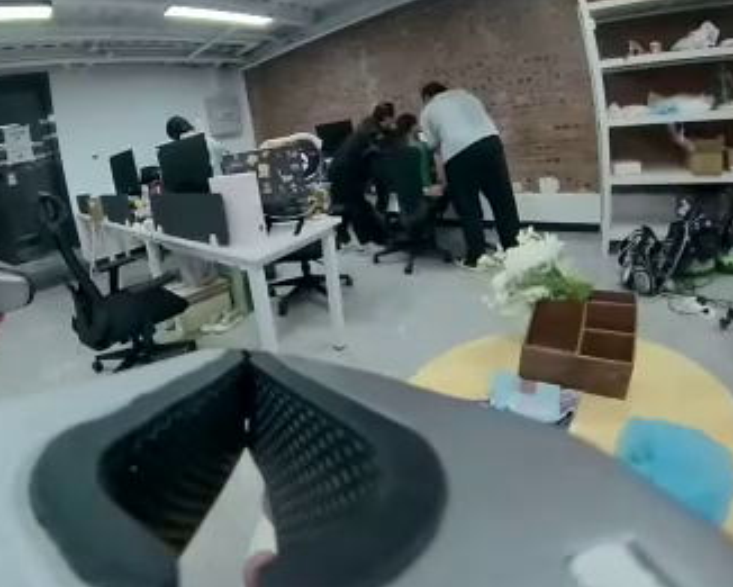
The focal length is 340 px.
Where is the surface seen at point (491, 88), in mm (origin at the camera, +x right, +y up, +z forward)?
(1386, 1920, 3112)

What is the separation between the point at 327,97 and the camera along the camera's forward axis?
13.066ft

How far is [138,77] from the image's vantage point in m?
3.112

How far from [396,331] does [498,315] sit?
0.628 metres

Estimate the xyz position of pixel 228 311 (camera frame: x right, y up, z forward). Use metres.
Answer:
(-0.959, -0.164, 2.336)

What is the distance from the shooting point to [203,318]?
2195 mm

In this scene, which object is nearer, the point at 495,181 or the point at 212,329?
the point at 212,329

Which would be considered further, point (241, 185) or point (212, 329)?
point (212, 329)

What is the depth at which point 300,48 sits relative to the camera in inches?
149.78

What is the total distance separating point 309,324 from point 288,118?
350.2cm

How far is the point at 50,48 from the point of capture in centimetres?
188.8

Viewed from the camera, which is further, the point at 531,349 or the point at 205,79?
the point at 205,79

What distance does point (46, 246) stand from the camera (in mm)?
2896

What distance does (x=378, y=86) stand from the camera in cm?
361.4

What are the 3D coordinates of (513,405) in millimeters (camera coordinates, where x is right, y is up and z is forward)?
(240, -185, 584)

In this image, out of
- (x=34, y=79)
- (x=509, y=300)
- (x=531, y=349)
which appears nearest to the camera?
(x=531, y=349)

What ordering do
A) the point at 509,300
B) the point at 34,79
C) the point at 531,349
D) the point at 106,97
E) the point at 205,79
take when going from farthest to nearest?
the point at 205,79 > the point at 106,97 > the point at 34,79 > the point at 509,300 > the point at 531,349

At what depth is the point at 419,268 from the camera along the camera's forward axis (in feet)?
9.809

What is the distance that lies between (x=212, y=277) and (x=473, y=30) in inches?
135.05

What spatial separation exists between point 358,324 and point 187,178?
1.383 m

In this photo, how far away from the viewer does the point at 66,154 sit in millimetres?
2738

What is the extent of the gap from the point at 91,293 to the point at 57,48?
3.361m

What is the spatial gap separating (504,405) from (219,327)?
6.554 ft
